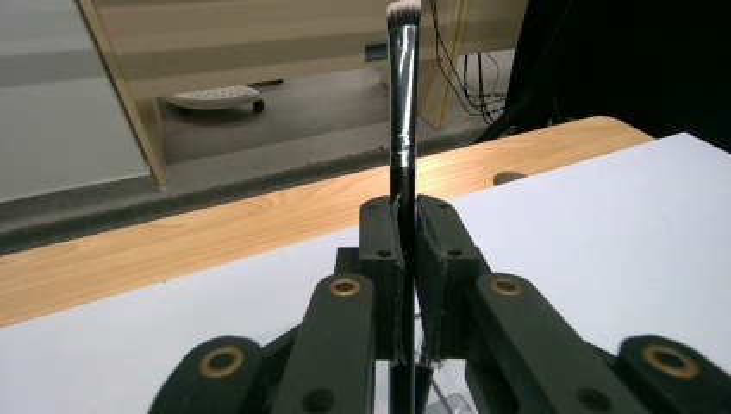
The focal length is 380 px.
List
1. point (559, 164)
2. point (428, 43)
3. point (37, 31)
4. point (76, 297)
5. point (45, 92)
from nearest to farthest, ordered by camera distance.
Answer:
point (76, 297), point (559, 164), point (37, 31), point (45, 92), point (428, 43)

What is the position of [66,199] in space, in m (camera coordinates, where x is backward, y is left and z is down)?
(-1.245, 1.006, -0.027)

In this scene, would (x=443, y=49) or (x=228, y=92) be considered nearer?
(x=443, y=49)

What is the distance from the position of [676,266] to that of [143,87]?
1.301 meters

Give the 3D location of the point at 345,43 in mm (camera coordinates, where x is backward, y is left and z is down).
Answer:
(-1305, 71, -570)

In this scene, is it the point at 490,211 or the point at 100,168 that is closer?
the point at 490,211

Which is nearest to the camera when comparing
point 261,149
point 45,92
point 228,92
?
point 45,92

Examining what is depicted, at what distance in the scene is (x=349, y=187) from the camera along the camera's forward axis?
0.392m

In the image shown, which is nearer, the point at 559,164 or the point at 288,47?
the point at 559,164

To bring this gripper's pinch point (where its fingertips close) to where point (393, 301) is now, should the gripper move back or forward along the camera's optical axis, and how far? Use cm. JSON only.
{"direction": "back", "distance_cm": 3.6}

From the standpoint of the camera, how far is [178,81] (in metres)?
1.156

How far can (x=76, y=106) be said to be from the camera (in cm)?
104.3

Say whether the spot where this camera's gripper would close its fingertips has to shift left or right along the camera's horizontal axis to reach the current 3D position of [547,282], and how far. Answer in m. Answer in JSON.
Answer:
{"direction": "right", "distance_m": 0.127}

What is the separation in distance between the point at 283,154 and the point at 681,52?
1318mm

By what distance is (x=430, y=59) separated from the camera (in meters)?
1.570

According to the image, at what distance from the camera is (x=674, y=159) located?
1.369 ft

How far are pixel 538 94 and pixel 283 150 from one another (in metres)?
0.983

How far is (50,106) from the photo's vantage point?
1017 millimetres

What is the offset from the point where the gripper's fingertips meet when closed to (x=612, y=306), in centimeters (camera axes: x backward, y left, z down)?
(-15.3, -16.7, 6.3)

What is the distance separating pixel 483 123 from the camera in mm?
1741

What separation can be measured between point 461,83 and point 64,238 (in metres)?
1.582

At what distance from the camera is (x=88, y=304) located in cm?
25.3

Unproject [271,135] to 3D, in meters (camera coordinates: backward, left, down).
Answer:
(-1.597, 0.403, -0.307)

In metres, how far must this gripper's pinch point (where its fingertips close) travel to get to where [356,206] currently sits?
0.255

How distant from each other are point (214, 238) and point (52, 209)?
124.6cm

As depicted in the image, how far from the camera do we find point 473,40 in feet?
4.955

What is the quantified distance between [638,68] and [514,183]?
112.9cm
